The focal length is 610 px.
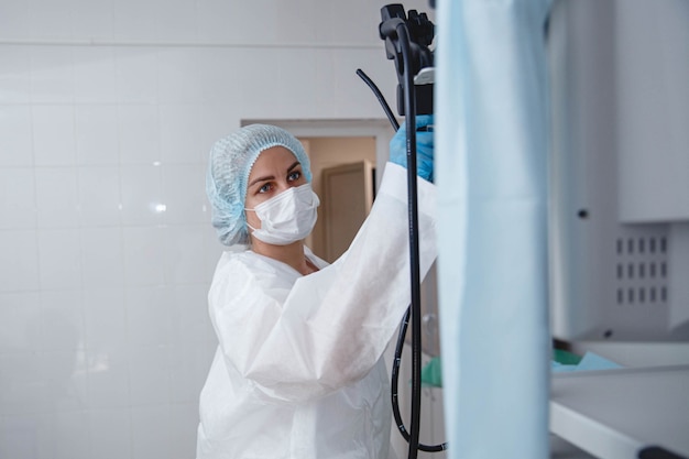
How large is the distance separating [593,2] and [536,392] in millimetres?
317

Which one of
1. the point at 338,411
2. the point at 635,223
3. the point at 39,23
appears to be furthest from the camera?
the point at 39,23

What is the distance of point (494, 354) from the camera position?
50 cm

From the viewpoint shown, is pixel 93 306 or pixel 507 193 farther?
pixel 93 306

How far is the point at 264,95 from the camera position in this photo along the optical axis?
250cm

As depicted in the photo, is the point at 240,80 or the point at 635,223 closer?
the point at 635,223

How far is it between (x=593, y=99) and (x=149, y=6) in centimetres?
232

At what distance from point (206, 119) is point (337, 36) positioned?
646mm

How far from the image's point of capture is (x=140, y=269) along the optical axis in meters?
2.44

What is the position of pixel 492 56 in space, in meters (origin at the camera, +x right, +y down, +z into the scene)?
(0.12, -0.14, 0.50)

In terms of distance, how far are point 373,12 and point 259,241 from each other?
1464 millimetres

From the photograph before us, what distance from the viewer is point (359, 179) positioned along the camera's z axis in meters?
3.24

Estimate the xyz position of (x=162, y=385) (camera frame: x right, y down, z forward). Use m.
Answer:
(-0.73, 0.62, 2.45)

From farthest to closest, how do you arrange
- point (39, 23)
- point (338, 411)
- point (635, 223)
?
point (39, 23), point (338, 411), point (635, 223)

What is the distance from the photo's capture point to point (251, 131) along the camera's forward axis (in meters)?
1.49

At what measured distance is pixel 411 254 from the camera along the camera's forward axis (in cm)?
80

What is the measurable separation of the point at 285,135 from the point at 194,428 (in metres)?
1.45

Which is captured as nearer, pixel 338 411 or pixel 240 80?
pixel 338 411

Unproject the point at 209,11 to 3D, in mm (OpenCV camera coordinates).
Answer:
(-544, -879, 2473)

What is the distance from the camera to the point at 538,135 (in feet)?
1.64

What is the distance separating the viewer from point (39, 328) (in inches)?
93.9

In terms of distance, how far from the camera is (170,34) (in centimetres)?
244

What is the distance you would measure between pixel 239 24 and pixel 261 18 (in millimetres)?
95
